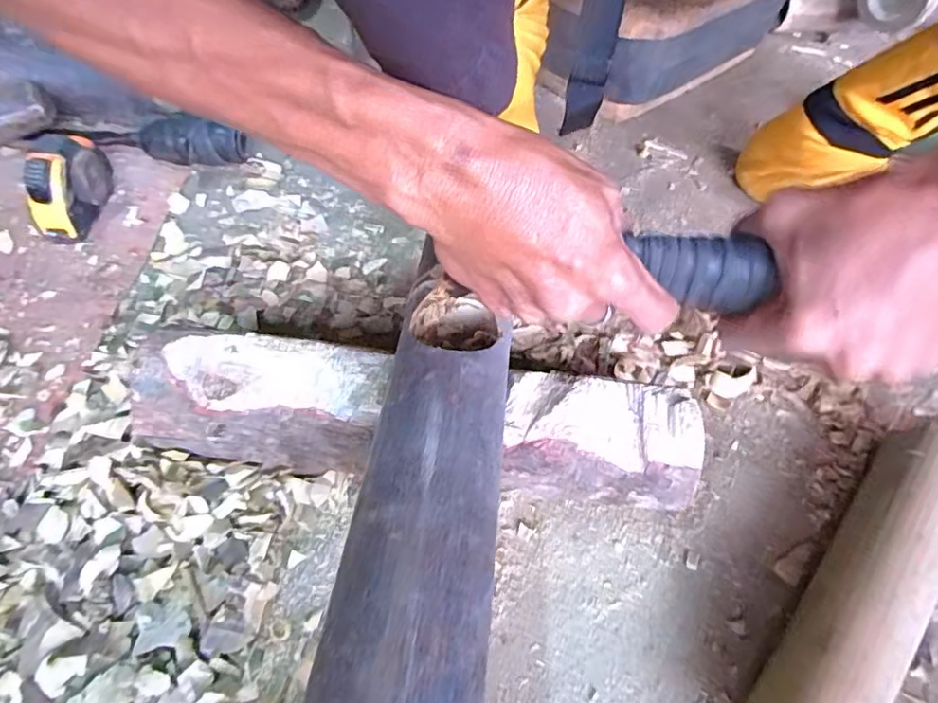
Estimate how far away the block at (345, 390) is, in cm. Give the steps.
Opposite edges: (133, 386), (705, 448)
Physical size ≈ 33.3 cm
Apparent size = √((705 − 133)² + (448 − 386)²) = 575 px
Focal length ≈ 580 px
Depth = focal length × physical size ÷ apparent size = 580 × 33.3 ÷ 575 = 33.6 cm
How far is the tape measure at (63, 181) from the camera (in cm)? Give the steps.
Opposite edges: (69, 135), (70, 242)
Physical size ≈ 8.0 cm
Apparent size = √((70 − 69)² + (242 − 135)²) = 107 px
Depth = focal length × physical size ÷ apparent size = 580 × 8.0 ÷ 107 = 43.4 cm
